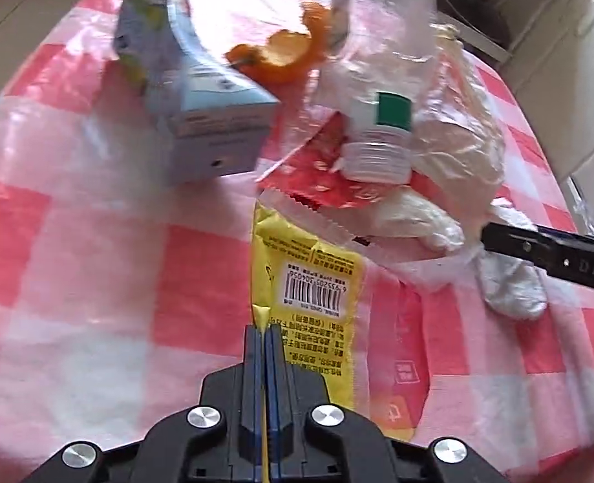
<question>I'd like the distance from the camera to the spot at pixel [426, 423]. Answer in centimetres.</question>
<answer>16.8cm</answer>
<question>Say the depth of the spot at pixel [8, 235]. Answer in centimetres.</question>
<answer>13.3cm</answer>
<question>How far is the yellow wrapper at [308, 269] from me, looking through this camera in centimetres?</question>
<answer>14.4cm</answer>
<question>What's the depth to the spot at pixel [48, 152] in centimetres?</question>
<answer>16.0cm</answer>
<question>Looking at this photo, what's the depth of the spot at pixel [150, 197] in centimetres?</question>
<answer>17.3cm</answer>
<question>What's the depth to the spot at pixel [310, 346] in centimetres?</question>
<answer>13.8cm</answer>
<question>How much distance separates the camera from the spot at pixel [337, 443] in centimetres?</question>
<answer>7.1cm</answer>
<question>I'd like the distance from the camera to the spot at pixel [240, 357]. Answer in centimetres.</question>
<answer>15.2cm</answer>
